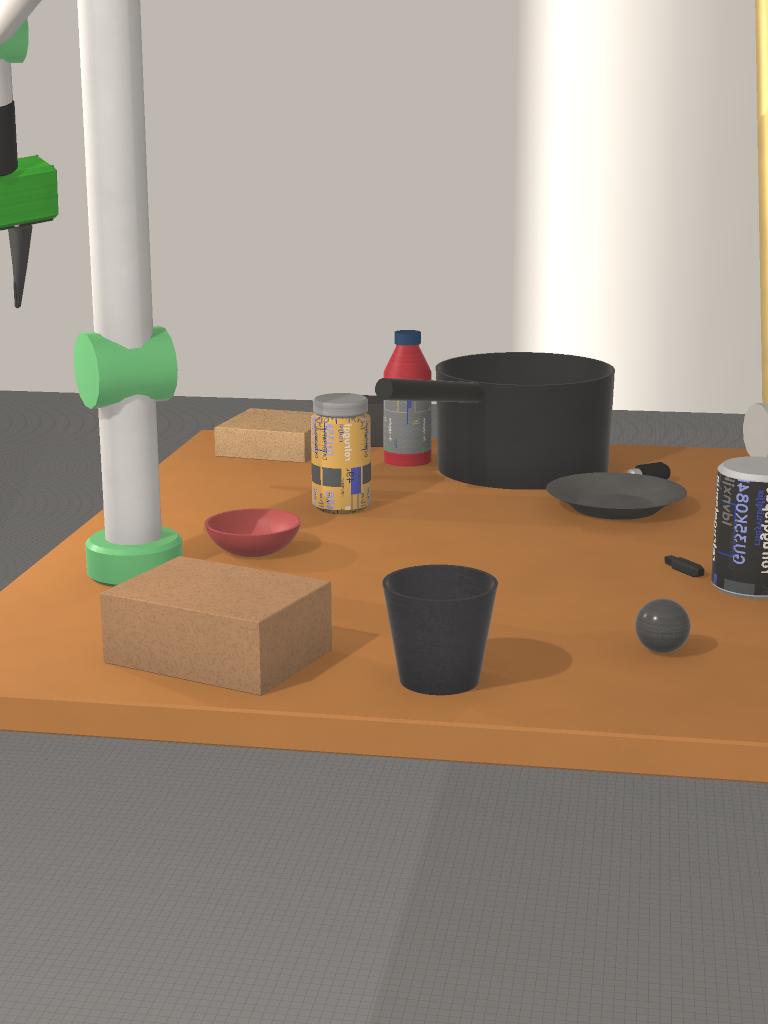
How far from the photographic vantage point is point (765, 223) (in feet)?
4.975

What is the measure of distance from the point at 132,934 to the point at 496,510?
3.765ft

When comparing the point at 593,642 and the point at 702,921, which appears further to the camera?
the point at 702,921

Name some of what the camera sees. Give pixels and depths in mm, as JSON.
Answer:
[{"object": "box", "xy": [217, 624], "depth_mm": 1144}, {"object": "bowl", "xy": [253, 524], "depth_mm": 1513}]

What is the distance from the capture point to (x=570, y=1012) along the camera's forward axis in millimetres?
2208

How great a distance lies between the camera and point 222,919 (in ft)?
8.045

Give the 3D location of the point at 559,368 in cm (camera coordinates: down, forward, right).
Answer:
(-16.8, 183.5, 20.6)

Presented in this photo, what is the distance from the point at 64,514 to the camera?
4.661m

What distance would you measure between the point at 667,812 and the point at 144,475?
169.3cm

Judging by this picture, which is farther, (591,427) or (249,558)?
(591,427)

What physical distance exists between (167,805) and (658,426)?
3353mm

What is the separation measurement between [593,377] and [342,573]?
52.1cm

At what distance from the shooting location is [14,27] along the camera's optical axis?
4.809 ft

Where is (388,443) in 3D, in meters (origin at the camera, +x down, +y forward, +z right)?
(-0.078, 1.792, 0.005)

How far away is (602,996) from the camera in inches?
88.42

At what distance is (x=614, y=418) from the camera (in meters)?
5.888

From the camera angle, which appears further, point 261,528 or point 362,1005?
point 362,1005

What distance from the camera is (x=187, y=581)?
121.4cm
